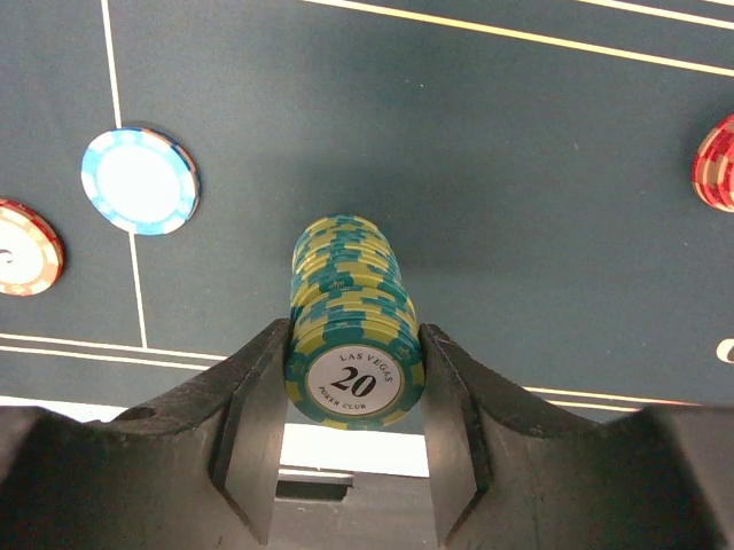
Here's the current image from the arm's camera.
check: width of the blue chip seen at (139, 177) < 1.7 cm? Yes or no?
no
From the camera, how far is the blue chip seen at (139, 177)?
The depth is 16.0 cm.
